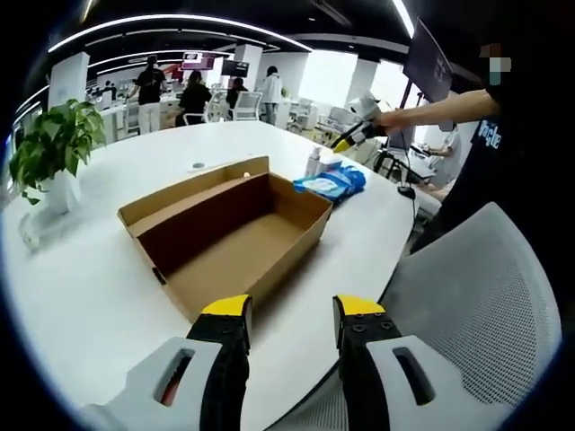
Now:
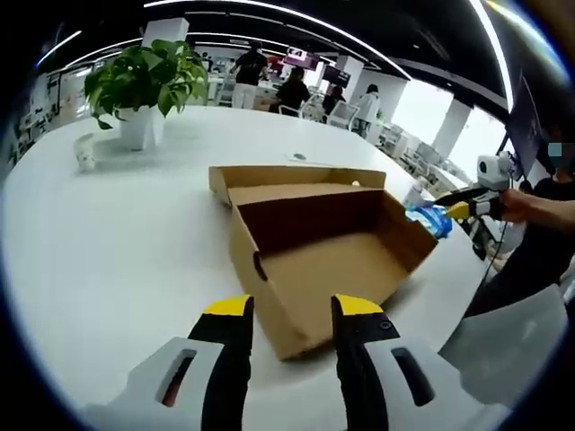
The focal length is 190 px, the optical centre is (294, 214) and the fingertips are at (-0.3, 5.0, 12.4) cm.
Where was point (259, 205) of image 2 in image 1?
[153, 229]
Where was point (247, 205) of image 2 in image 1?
[143, 233]
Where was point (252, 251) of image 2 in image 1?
[152, 269]
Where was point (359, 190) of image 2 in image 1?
[244, 181]
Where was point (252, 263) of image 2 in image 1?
[156, 277]
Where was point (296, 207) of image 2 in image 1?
[190, 218]
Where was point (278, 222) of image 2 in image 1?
[175, 236]
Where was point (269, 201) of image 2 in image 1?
[162, 222]
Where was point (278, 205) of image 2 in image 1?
[172, 222]
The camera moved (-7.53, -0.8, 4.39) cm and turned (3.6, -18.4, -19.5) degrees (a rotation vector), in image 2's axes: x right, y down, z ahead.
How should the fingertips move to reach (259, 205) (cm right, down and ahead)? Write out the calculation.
Same point in image 1: (153, 229)
Lens distortion: too large to triangulate
Depth ≈ 20.8 cm
Right of the camera = (x - centre x) · depth / focal length = (259 - 294) · 20.8 / 190 = -3.8 cm
Down from the camera = (y - centre y) · depth / focal length = (205 - 214) · 20.8 / 190 = -1.0 cm
From the fingertips = (right, down, depth) - fingertips = (-3.8, -1.0, 20.8) - (-0.3, 5.0, 12.4) = (-3.5, -6.0, 8.4) cm
Would closing now pinch that exact spot? no
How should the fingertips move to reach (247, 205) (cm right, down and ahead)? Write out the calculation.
Same point in image 1: (143, 233)
Lens distortion: too large to triangulate
Depth ≈ 19.9 cm
Right of the camera = (x - centre x) · depth / focal length = (247 - 294) · 19.9 / 190 = -4.9 cm
Down from the camera = (y - centre y) · depth / focal length = (205 - 214) · 19.9 / 190 = -0.9 cm
From the fingertips = (right, down, depth) - fingertips = (-4.9, -0.9, 19.9) - (-0.3, 5.0, 12.4) = (-4.6, -5.9, 7.5) cm
Would closing now pinch that exact spot? no
